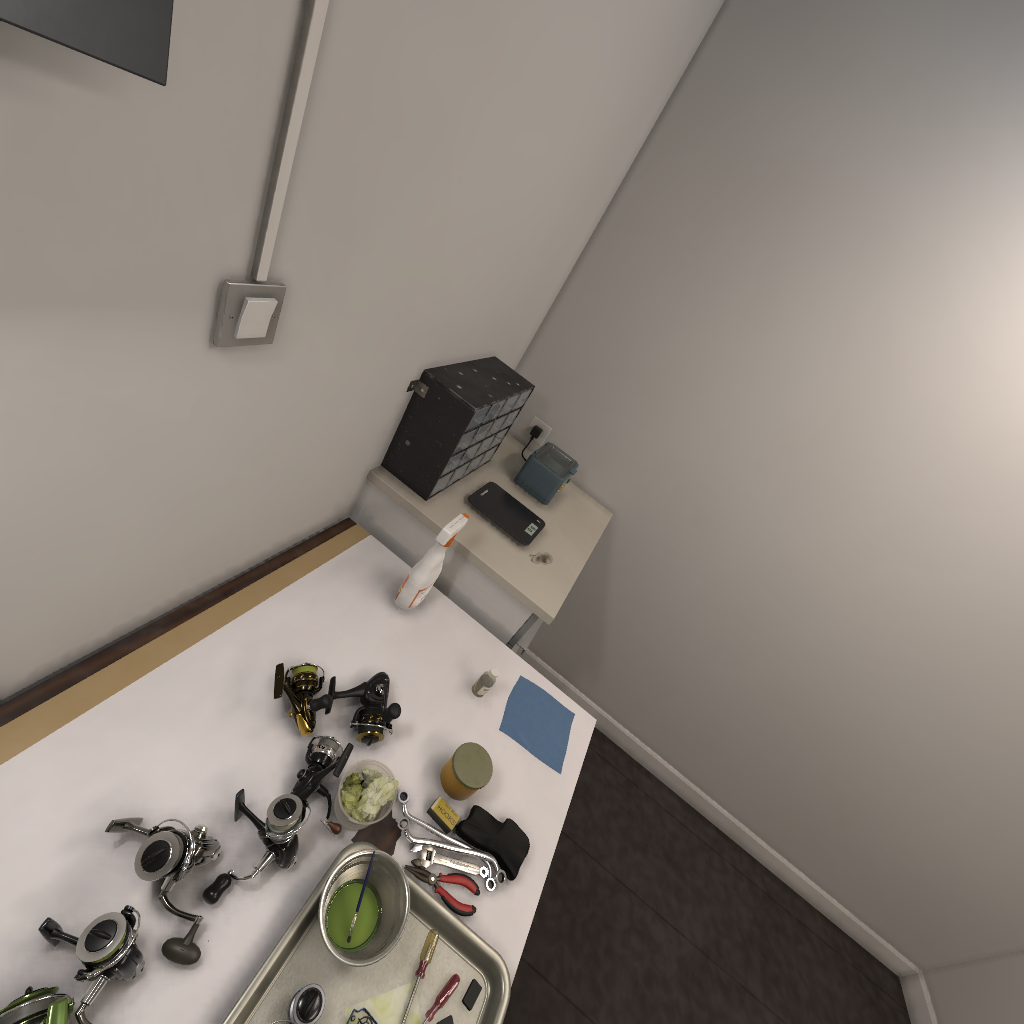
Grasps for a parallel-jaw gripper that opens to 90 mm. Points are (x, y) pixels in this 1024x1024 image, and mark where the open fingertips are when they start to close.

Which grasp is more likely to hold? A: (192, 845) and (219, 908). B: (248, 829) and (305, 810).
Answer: B

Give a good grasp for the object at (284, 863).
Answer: [[255, 818], [303, 829]]

